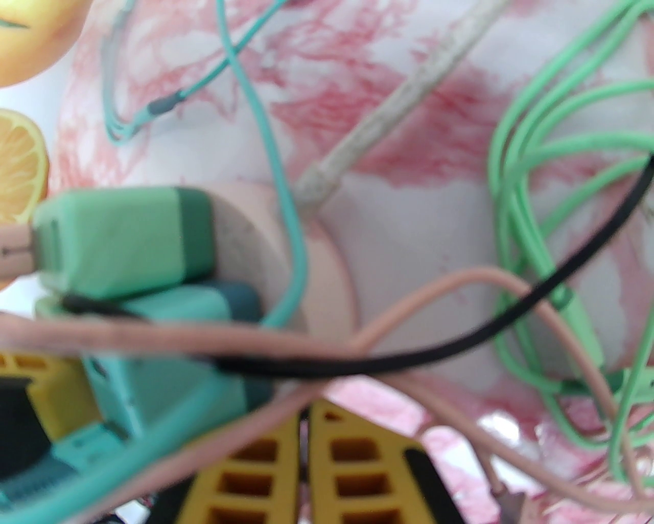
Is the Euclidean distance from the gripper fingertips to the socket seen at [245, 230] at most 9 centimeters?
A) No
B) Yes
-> B
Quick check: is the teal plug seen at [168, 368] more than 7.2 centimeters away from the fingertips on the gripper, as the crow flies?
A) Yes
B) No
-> B
